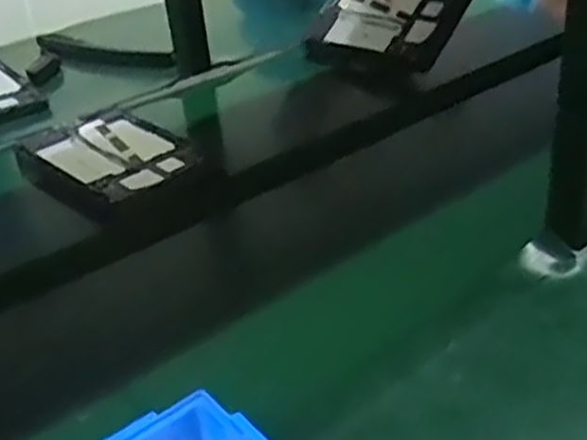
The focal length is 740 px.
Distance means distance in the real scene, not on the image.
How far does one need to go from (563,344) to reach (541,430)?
0.111 m

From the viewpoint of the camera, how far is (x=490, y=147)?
112.3 centimetres

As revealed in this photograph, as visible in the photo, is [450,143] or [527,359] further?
[450,143]

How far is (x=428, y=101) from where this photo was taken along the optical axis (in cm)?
115.0

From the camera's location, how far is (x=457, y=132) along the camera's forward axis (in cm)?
115.0

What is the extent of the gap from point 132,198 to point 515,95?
53.8cm

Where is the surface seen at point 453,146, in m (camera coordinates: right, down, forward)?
(0.253, -0.117, 1.177)

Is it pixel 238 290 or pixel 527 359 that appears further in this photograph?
pixel 238 290

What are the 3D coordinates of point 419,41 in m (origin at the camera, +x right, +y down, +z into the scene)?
(0.191, -0.270, 1.125)

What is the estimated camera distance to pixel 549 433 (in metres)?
0.541

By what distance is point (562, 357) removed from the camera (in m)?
0.618

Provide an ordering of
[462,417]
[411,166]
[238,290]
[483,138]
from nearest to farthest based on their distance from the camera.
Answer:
[462,417] → [483,138] → [411,166] → [238,290]

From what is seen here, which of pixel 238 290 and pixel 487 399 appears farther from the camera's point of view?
pixel 238 290

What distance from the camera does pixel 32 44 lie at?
1.289 m

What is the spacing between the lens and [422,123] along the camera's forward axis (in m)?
1.187

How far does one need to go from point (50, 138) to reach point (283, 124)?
3.158 ft

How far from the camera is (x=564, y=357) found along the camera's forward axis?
2.032 feet

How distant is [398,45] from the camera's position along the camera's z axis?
1.128 meters

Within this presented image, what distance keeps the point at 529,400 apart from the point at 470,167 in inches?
26.27

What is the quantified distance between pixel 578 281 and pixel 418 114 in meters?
0.552

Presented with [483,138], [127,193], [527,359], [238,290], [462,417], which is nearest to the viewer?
[462,417]

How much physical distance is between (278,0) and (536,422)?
4.526 feet

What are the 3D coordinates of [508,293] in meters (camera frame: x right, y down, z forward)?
(0.197, 0.067, 0.672)
